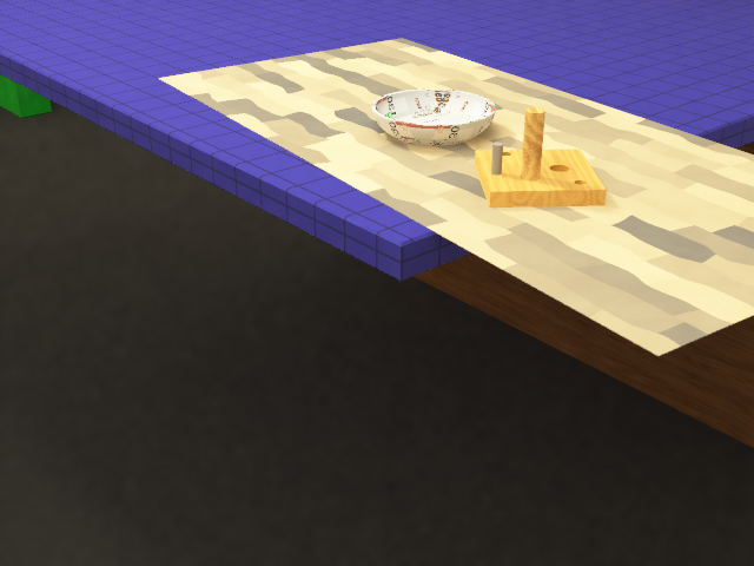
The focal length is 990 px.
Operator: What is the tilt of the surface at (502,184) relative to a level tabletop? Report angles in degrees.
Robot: 0°
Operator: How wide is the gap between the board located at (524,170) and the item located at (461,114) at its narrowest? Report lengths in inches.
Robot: 1.4 inches
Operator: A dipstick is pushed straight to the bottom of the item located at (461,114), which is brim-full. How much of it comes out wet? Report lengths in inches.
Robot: 0.7 inches
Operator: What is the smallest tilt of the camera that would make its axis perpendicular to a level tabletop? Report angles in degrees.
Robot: 63°
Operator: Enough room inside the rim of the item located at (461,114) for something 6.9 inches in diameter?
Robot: No
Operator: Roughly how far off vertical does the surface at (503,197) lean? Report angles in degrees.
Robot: 1°
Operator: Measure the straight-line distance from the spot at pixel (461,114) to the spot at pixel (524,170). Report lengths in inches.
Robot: 7.2 inches
